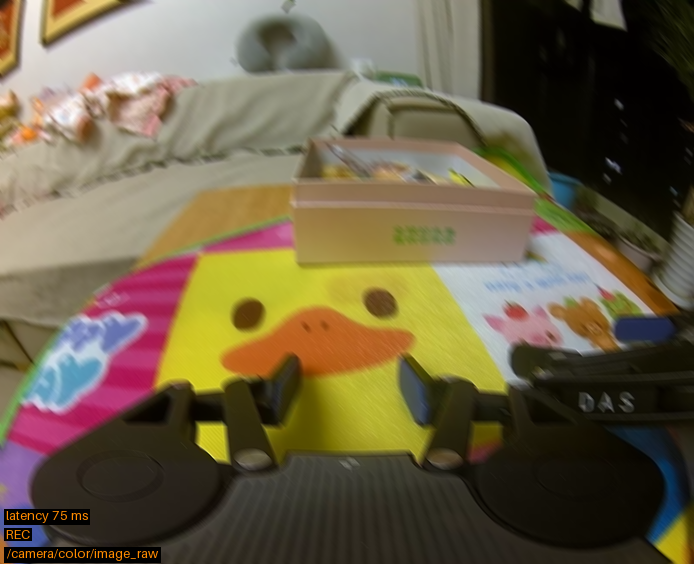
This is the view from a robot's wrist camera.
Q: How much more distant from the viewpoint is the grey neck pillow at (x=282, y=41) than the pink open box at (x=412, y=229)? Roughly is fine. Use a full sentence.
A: Compared with the pink open box at (x=412, y=229), the grey neck pillow at (x=282, y=41) is farther from the lens by 27 inches.
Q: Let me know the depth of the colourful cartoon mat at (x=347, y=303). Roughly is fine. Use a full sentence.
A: The distance between the lens and the colourful cartoon mat at (x=347, y=303) is 8 inches.
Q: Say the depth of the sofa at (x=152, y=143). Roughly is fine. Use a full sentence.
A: The camera depth at the sofa at (x=152, y=143) is 35 inches.
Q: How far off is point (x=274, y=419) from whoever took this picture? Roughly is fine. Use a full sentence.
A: The distance from the camera to point (x=274, y=419) is 4 inches.
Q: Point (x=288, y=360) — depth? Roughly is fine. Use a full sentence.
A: Measured from the camera, point (x=288, y=360) is 5 inches away.
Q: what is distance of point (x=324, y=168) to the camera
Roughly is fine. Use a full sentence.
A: The camera depth at point (x=324, y=168) is 13 inches.
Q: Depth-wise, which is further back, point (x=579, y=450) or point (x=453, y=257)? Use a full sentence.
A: Looking at point (x=579, y=450) and point (x=453, y=257), the one further back is point (x=453, y=257).
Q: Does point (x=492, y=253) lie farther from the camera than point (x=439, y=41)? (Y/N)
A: N
